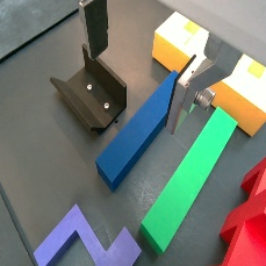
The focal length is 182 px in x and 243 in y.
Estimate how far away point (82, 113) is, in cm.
30.4
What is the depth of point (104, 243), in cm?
25.2
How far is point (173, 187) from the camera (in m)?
0.25
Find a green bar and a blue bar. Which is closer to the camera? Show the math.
Green bar: at (194, 180), depth ≈ 25.3 cm
Blue bar: at (145, 129), depth ≈ 28.8 cm
Comparison: 25.3 < 28.8
Answer: green bar
